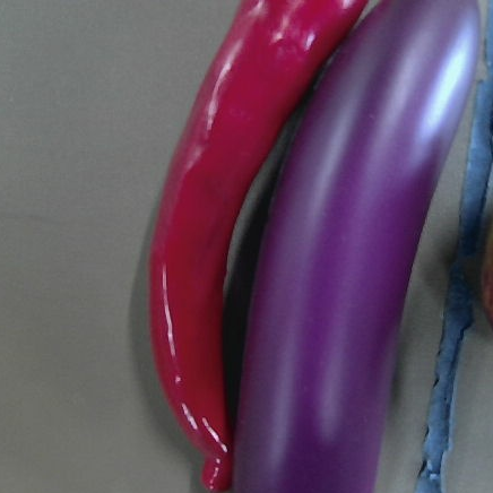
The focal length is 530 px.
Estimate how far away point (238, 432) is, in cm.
14.9
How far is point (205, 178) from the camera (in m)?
0.149
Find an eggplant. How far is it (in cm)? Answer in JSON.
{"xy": [375, 135], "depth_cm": 13.3}
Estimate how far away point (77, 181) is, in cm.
17.2
